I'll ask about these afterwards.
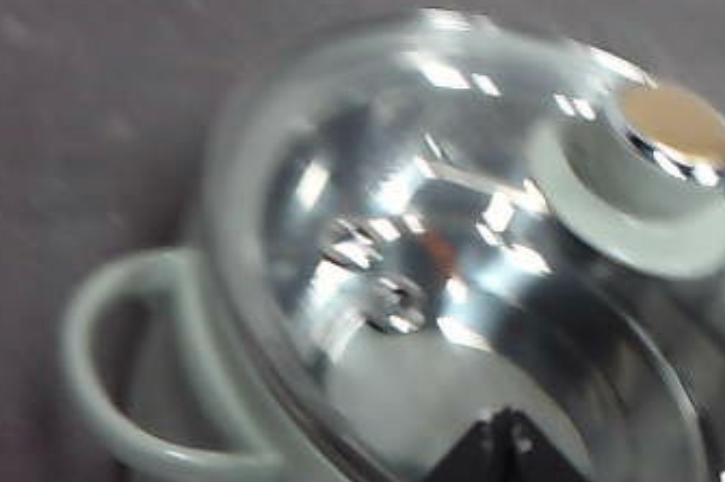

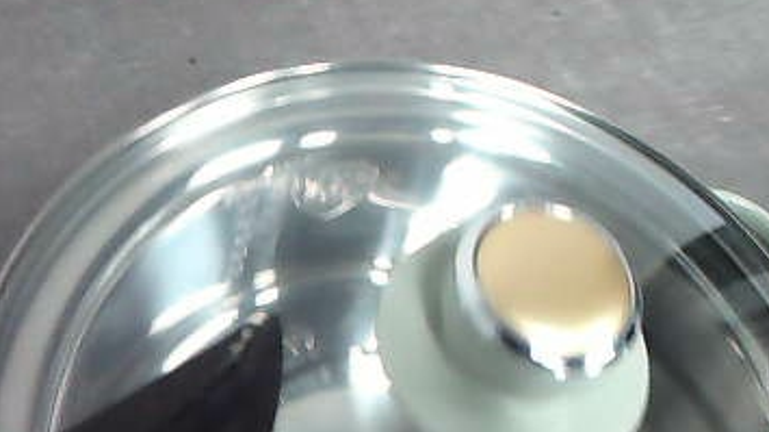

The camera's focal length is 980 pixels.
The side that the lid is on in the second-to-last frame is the right.
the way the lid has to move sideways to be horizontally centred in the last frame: right.
